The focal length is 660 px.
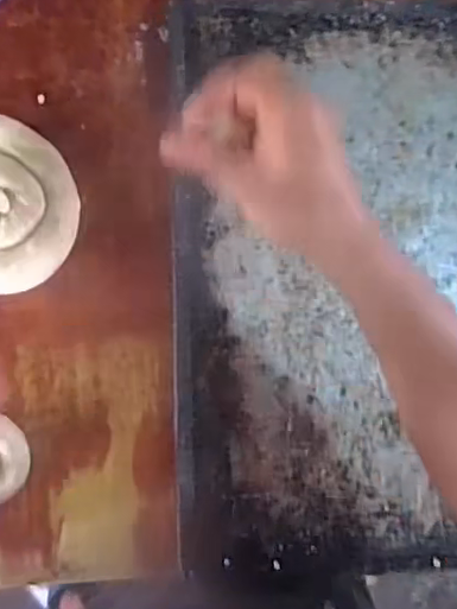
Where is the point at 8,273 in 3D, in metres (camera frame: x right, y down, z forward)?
(-0.158, -0.022, 0.467)

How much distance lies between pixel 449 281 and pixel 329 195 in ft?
0.704

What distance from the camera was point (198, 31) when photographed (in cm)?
50.6

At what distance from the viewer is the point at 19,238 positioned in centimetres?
46.9

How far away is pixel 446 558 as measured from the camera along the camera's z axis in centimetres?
52.4

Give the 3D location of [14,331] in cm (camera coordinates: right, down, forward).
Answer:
(-16.4, 2.1, 49.7)

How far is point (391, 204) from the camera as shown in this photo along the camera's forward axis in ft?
1.756

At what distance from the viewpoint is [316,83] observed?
52.6cm

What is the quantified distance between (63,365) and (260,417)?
6.15 inches

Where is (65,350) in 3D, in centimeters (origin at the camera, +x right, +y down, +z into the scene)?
(-12.5, 3.5, 50.2)

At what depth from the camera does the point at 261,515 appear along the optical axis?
508mm

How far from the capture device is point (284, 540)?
51.0cm

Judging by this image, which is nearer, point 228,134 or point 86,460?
point 228,134

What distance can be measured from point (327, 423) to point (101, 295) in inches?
7.90

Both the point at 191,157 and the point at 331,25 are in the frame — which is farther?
the point at 331,25

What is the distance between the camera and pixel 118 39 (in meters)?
0.510

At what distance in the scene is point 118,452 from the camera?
503 mm

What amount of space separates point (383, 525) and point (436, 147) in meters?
0.300

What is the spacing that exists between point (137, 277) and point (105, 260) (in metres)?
0.028

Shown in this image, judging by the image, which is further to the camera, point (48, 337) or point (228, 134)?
point (48, 337)

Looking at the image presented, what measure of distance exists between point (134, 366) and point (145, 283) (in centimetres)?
6.4
